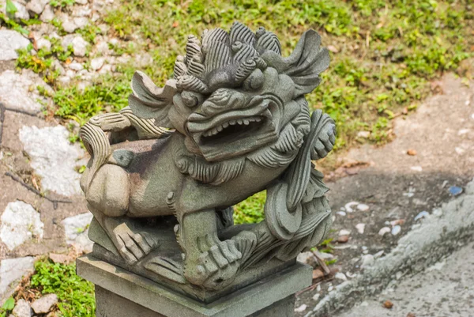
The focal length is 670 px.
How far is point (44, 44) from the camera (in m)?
4.883
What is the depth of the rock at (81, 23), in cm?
509.0
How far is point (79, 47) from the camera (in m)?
4.988
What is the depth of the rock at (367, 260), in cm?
424.6
